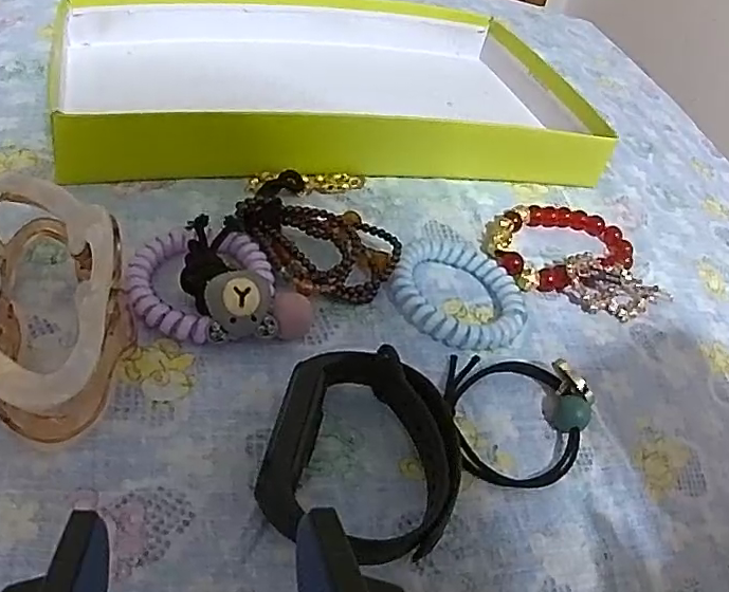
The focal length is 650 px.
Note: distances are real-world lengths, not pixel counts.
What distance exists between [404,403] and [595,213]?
0.619ft

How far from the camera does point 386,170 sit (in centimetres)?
29.0

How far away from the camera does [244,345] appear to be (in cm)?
20.5

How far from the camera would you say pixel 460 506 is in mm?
184

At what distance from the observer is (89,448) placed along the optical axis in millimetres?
164

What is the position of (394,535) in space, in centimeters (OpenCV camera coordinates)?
(1.0, 6.5, 17.1)

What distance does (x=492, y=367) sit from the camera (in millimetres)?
222

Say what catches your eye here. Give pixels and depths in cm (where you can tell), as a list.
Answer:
- blue coil tie (458, 295)
- empty lime-green tray (315, 149): 26.8 cm
- bear charm (240, 303): 19.3 cm
- black hair tie (522, 427)
- black wristband (358, 454): 18.7 cm
- red bead bracelet (564, 247)

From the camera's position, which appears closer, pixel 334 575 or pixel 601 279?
pixel 334 575

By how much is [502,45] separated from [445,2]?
144 mm

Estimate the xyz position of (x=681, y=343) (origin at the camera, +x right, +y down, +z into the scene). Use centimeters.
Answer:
(14.6, 1.7, 27.1)

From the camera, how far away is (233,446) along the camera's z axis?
0.178 metres

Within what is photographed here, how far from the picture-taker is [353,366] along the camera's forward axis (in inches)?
7.60

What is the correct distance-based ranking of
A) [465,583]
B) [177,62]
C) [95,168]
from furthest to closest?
[177,62] > [95,168] > [465,583]

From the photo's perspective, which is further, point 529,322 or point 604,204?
point 604,204

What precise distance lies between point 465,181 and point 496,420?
138 mm

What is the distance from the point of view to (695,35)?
4.051 ft

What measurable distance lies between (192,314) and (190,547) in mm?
81
